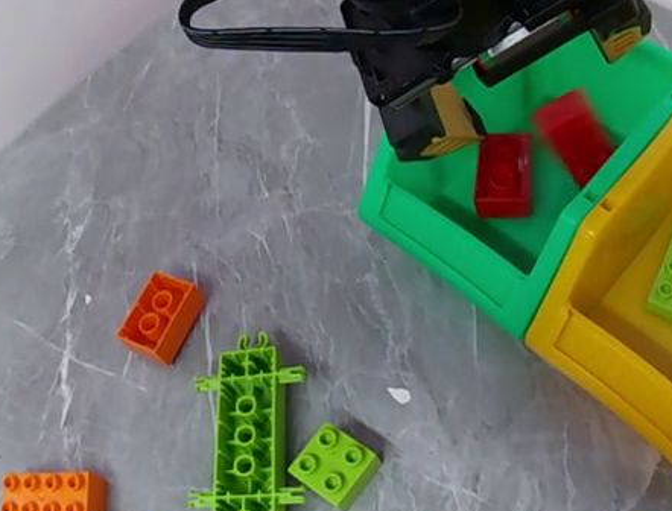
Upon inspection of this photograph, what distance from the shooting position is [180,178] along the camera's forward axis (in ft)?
1.490

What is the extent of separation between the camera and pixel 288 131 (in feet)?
1.495

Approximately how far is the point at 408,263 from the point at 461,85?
107 mm

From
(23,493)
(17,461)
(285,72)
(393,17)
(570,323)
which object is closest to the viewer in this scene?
(393,17)

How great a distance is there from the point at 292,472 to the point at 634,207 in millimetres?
208

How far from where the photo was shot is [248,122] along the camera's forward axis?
1.542ft

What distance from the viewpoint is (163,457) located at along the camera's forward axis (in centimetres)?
33.6

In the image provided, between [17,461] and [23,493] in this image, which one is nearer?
[23,493]

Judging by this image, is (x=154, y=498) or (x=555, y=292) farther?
(x=154, y=498)

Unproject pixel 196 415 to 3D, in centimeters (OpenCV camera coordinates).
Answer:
(-7.8, 9.0, 34.6)

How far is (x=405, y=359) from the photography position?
0.339 meters

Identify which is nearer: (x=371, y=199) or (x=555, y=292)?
(x=555, y=292)

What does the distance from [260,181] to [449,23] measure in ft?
0.812

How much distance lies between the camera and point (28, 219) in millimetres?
470

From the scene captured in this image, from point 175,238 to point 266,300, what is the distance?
89 mm

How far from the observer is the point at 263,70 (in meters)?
0.501

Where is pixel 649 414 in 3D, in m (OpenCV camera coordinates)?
(0.142, 0.071, 0.255)

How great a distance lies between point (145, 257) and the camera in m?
0.419

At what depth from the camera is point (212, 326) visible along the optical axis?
0.377 metres

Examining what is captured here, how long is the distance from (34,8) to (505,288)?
21.04 inches

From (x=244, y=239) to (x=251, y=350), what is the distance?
0.095 metres

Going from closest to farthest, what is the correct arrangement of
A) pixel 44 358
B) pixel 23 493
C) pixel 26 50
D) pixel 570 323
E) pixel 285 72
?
pixel 570 323 → pixel 23 493 → pixel 44 358 → pixel 285 72 → pixel 26 50

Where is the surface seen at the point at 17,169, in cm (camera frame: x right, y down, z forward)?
(-28.1, -7.6, 51.1)
